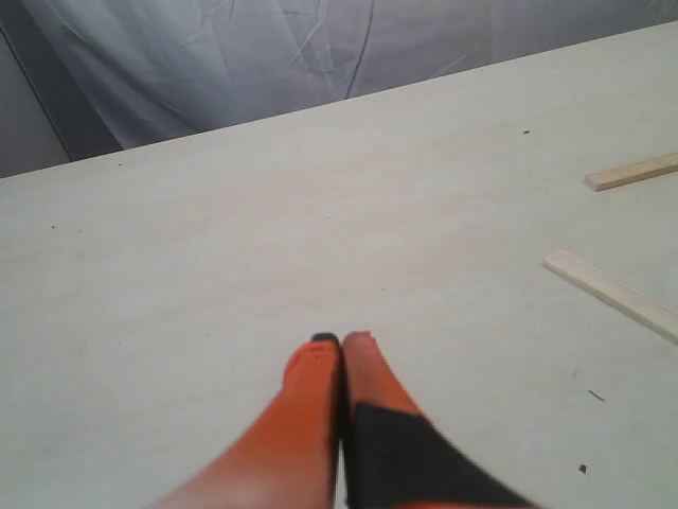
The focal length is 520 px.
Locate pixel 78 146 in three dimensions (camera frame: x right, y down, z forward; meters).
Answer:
(-0.499, -0.163, 1.018)

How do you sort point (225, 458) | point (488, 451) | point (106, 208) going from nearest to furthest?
point (225, 458), point (488, 451), point (106, 208)

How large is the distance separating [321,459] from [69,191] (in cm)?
61.1

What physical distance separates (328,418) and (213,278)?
352mm

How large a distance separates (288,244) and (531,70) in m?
0.404

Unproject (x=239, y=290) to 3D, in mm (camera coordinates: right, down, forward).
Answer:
(-75, 46, 403)

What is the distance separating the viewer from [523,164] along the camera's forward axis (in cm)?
47.4

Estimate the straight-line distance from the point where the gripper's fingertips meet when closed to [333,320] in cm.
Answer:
24.2

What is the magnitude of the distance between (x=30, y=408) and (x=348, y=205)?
28.3 centimetres

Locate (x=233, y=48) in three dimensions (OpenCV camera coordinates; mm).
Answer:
(-151, -265, 762)

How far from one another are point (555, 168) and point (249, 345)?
0.303m

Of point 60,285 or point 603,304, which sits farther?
point 60,285

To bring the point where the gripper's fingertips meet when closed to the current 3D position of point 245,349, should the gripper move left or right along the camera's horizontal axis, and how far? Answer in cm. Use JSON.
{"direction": "left", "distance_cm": 6.4}

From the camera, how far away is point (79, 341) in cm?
38.8

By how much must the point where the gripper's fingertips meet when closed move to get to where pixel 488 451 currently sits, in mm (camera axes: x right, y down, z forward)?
(75, 80, 147)

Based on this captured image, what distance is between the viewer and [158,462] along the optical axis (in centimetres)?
29.6

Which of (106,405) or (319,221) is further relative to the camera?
(319,221)

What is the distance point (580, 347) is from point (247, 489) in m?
0.292

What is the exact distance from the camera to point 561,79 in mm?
609

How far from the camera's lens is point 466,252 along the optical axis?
39.1 centimetres

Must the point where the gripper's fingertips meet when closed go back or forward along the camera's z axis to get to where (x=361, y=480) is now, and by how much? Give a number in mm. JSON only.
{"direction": "back", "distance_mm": 52}

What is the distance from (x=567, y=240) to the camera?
383 millimetres

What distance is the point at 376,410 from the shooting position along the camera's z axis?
8.3 centimetres

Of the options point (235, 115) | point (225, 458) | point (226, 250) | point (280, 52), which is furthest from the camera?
point (235, 115)

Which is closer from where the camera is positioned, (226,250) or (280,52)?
(226,250)

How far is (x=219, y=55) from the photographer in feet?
2.528

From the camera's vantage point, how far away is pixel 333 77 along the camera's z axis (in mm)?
796
